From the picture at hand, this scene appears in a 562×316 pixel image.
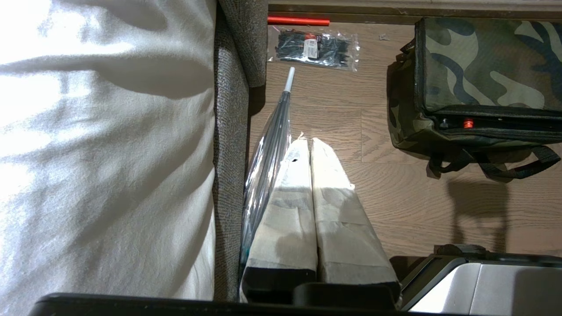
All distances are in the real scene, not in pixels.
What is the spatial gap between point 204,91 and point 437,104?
42.8 centimetres

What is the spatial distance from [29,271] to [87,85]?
0.087 m

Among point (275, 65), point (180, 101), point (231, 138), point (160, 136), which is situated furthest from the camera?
point (275, 65)

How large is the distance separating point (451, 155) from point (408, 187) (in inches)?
4.40

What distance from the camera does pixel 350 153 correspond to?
26.46 inches

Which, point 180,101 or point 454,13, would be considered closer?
point 180,101

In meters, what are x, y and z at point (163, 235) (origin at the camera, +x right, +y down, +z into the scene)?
(-0.087, 0.055, 0.213)

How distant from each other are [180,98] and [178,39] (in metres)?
0.047

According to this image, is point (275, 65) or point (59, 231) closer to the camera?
point (59, 231)

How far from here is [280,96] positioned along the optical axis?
2.291ft

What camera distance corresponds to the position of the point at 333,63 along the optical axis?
2.348ft

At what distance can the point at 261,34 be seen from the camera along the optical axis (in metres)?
0.475

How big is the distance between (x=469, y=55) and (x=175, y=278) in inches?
23.35

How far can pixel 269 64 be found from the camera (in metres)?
0.722

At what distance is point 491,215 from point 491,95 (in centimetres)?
28.2

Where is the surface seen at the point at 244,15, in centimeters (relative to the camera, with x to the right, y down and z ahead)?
(-4.6, -18.7, 36.3)

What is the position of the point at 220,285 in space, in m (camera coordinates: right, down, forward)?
(-0.076, 0.157, 0.362)

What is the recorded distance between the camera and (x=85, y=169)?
141 millimetres

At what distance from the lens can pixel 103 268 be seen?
15.3 centimetres

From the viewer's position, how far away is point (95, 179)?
14.7 cm

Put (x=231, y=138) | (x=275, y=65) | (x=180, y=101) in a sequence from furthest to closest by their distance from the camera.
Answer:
(x=275, y=65), (x=231, y=138), (x=180, y=101)

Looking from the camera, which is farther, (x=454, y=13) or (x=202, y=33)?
(x=454, y=13)

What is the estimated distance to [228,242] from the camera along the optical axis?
15.83 inches
